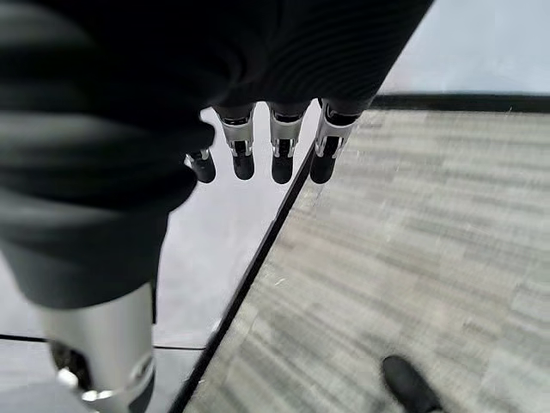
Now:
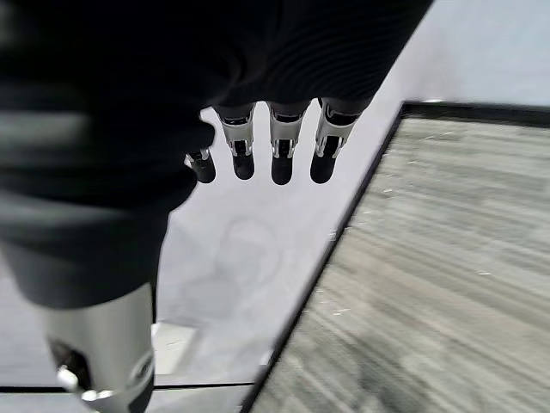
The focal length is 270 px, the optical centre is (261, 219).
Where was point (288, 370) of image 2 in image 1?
[235, 335]
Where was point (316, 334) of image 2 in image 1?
[259, 302]
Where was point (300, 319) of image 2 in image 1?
[248, 292]
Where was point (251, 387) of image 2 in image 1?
[203, 352]
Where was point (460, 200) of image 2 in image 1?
[375, 179]
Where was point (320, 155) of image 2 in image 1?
on the gripper
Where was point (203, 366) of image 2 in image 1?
hidden
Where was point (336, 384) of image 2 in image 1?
[272, 341]
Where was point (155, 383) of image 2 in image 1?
hidden
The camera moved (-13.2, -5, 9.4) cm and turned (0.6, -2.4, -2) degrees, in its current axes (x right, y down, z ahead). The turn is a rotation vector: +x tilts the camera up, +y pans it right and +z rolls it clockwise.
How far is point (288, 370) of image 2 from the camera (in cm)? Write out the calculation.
Match in image 1: (235, 335)
Lens distortion: small
Without the rotation = (235, 335) rotated by (-0.6, 2.4, 2) degrees = (242, 337)
Disparity in x = 242 - 288 = -46 px
Pixels from centre = 242 - 261 = -19 px
Depth = (focal length * move right - pixels from centre * move ahead) / disparity = (270 * (-13.2) - (-19) * 9.4) / (-46) = (-3564 - (-178.6)) / (-46) = -3385.4 / (-46) = 73.6 cm
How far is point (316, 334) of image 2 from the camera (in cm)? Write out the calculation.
Match in image 1: (259, 302)
Lens distortion: small
Without the rotation = (259, 302) rotated by (-0.6, 2.4, 2) degrees = (267, 305)
Disparity in x = 267 - 316 = -49 px
Pixels from centre = 267 - 261 = 6 px
Depth = (focal length * move right - pixels from centre * move ahead) / disparity = (270 * (-13.2) - 6 * 9.4) / (-49) = (-3564 - 56.4) / (-49) = -3620.4 / (-49) = 73.9 cm
